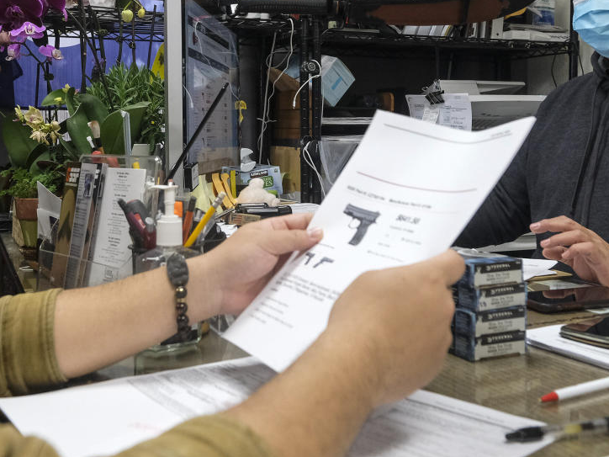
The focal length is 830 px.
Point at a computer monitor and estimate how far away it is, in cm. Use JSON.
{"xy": [198, 82], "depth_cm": 133.0}
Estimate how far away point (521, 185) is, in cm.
176.1
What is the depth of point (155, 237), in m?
0.913
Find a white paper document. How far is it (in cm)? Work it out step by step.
Pixel: (378, 223)
Edge pixels: (240, 347), (532, 119)
Size in the image = √((532 - 240)² + (347 - 119)²) = 370 px
Actual size ≈ 32.0 cm
Depth = focal length × actual size / size in the image = 830 × 32.0 / 370 = 71.8 cm
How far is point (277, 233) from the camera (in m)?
0.807
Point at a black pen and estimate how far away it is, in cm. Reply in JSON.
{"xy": [581, 427], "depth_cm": 65.0}
